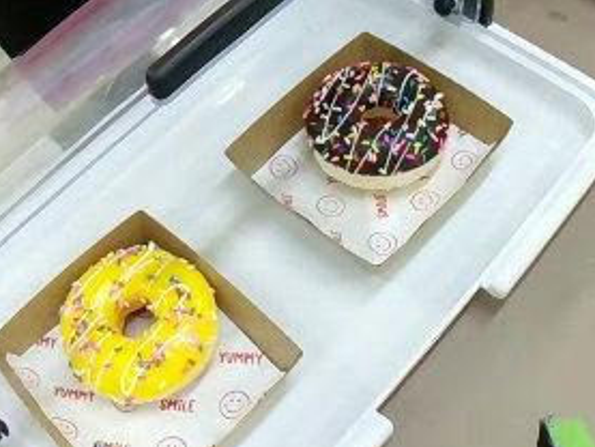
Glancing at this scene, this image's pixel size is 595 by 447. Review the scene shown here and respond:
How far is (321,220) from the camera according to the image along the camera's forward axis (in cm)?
48.7

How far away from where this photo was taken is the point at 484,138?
512 mm

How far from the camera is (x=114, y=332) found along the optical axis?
0.43 m

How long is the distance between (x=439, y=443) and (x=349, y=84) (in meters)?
0.23

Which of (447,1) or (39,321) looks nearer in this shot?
(39,321)

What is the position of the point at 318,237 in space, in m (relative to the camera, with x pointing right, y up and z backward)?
(0.013, -0.009, -0.487)

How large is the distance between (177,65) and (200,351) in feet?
0.57

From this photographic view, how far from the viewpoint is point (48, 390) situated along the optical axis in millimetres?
442

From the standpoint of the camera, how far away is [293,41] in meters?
0.57

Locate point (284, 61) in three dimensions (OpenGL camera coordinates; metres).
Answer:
(-0.010, 0.119, -0.566)

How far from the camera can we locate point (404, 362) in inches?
17.14

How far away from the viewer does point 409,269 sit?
1.549ft

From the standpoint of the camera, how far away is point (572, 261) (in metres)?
0.48

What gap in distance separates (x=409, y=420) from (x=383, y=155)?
0.528 ft

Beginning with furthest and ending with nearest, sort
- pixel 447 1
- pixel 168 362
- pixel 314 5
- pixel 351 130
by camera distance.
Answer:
pixel 314 5 > pixel 447 1 > pixel 351 130 > pixel 168 362

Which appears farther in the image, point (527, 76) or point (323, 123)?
point (527, 76)

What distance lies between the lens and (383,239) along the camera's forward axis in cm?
47.8

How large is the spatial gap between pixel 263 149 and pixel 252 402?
6.64 inches

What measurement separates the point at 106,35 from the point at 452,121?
265 millimetres

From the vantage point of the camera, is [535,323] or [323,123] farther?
[323,123]

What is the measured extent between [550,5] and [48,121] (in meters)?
0.43

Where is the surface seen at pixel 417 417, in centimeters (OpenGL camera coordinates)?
(6.9, -11.2, -43.5)

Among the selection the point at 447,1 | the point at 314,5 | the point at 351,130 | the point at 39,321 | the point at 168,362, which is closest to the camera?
the point at 168,362
